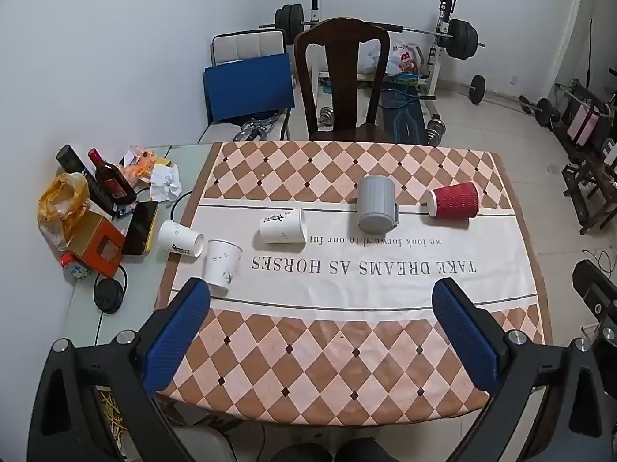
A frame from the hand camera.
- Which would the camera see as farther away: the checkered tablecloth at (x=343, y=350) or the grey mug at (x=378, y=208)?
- The grey mug lies farther out.
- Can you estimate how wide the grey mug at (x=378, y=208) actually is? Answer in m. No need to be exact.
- I'd estimate 0.08 m.
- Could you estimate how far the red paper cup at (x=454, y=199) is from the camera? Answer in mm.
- That's 524 mm.
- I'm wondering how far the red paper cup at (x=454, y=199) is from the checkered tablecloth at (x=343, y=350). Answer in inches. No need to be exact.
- It's about 15 in.
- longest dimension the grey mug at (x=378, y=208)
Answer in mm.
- About 122 mm, I think.
